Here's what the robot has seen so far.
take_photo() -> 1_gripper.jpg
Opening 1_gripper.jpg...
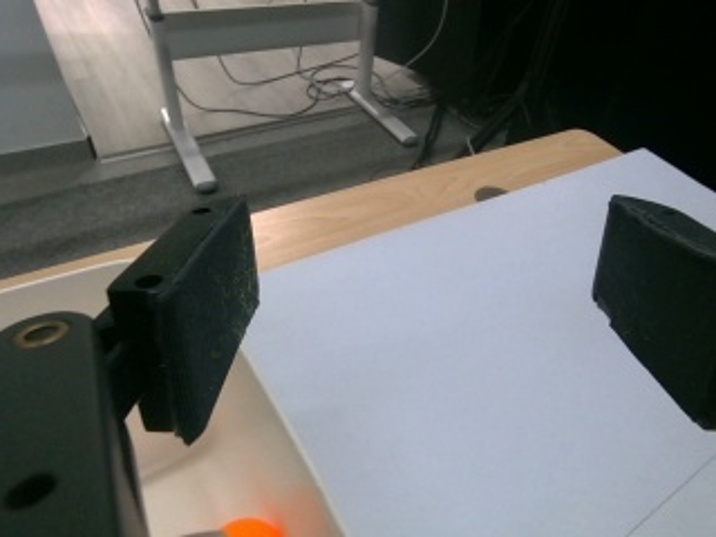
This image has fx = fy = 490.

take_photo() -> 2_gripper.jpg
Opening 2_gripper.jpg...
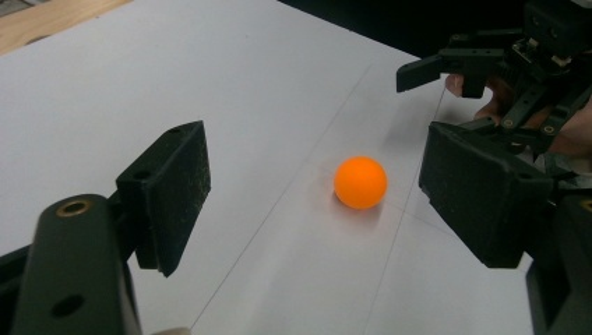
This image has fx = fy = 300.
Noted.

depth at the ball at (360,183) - 0.2 m
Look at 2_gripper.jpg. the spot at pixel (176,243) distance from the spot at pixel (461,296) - 0.2 m
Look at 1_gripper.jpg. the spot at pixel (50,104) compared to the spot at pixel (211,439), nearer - the spot at pixel (211,439)
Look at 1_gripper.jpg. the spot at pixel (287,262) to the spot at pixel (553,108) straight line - 1.5 m
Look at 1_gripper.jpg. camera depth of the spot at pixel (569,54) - 1.5 m
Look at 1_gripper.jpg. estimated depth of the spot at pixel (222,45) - 1.7 m
